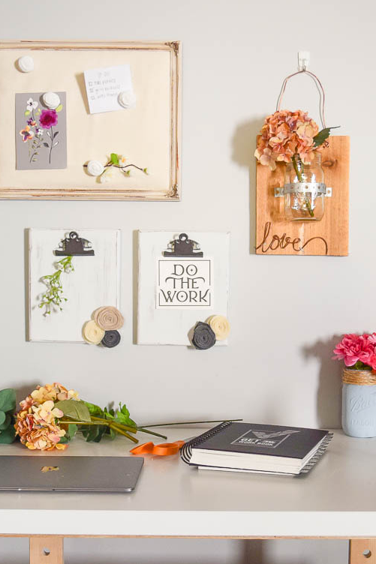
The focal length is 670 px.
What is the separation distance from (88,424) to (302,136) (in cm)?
71

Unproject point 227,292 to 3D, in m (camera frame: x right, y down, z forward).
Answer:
(0.09, 0.02, 1.43)

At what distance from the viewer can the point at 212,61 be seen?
142cm

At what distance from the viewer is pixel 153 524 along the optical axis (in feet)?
3.03

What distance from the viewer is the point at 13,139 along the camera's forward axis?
1424 mm

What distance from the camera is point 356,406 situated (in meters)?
1.31

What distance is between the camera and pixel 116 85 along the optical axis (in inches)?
55.8

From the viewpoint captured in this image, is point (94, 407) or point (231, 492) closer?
point (231, 492)

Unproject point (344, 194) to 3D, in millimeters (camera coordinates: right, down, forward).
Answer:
(326, -181, 1408)

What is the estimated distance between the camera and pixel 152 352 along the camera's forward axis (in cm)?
144

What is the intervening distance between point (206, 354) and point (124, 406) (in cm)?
22

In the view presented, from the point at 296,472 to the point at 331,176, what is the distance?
651 mm

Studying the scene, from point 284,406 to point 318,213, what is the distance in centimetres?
42

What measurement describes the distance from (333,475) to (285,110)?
73 centimetres

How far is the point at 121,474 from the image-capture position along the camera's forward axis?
3.48 feet

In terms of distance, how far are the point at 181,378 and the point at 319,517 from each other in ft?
1.87

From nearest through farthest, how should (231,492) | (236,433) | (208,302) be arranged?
(231,492) → (236,433) → (208,302)

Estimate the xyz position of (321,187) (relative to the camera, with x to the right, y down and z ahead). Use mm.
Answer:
(267, -187, 1352)

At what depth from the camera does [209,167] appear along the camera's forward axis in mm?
1426

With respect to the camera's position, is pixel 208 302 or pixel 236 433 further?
pixel 208 302

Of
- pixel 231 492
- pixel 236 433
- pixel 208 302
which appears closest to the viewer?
pixel 231 492

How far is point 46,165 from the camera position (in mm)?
1421

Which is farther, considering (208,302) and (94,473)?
(208,302)
